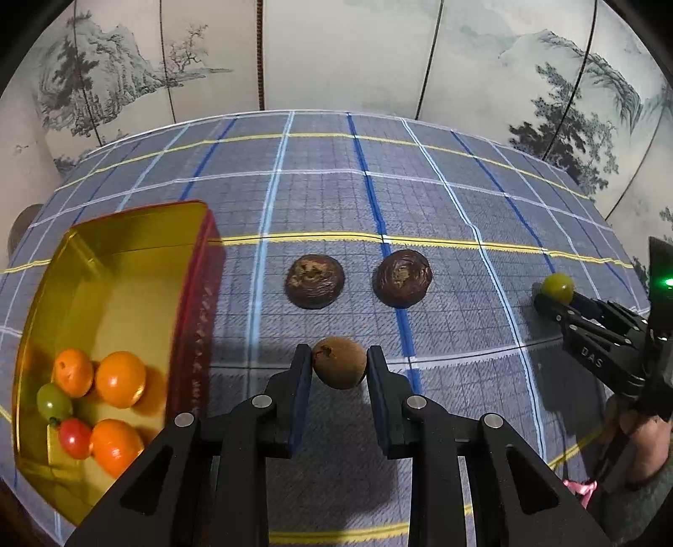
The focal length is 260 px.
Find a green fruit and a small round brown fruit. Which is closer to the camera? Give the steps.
Green fruit: at (559, 287), depth ~ 17.1 cm
Small round brown fruit: at (340, 359), depth ~ 10.7 cm
Depths: 10.7 < 17.1
Closer to the camera: small round brown fruit
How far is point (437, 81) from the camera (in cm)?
56.2
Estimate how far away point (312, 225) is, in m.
0.222
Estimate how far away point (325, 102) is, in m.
0.649
